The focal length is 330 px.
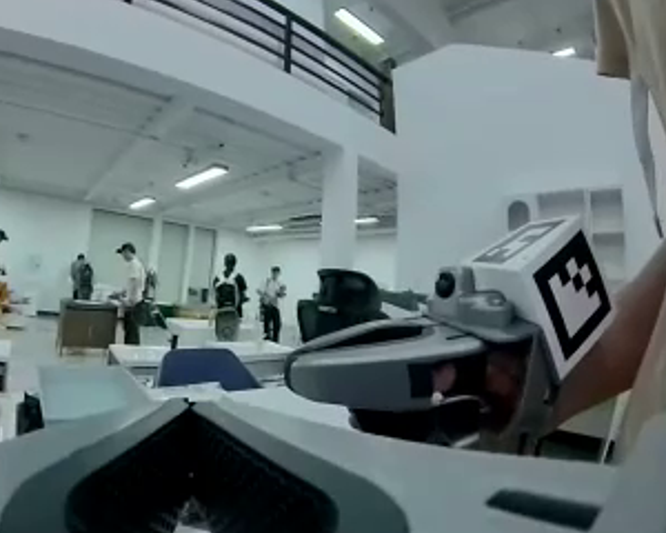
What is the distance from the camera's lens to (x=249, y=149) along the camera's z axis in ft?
12.193

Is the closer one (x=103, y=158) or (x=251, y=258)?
(x=103, y=158)

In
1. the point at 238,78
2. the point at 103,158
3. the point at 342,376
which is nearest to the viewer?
the point at 342,376

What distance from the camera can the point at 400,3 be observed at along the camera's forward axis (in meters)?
4.311

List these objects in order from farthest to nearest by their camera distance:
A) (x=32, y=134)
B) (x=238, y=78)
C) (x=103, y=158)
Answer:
1. (x=103, y=158)
2. (x=32, y=134)
3. (x=238, y=78)

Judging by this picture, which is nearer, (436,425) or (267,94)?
(436,425)

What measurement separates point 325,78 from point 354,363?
350.7 cm

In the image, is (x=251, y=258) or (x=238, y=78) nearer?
(x=238, y=78)

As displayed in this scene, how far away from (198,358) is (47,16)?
208.7 cm

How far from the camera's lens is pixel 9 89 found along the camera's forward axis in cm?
178.7

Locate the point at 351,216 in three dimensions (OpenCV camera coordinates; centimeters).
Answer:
(18.1, -45.4, 318.4)

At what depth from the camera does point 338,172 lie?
10.361ft

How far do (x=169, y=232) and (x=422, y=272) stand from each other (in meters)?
3.826

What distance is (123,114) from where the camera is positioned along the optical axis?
8.567 feet

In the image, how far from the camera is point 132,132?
113.95 inches

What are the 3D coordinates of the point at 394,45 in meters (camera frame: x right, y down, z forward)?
(1.402, -4.018, 5.863)

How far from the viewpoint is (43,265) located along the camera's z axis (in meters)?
4.159

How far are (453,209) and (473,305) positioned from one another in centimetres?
335.2

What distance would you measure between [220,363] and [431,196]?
2939 millimetres

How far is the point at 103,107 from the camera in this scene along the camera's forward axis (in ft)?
7.956

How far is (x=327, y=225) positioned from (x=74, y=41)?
8.260ft

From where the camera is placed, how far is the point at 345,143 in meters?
3.090

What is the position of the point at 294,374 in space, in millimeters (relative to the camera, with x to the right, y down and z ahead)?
(-19, 59, 182)
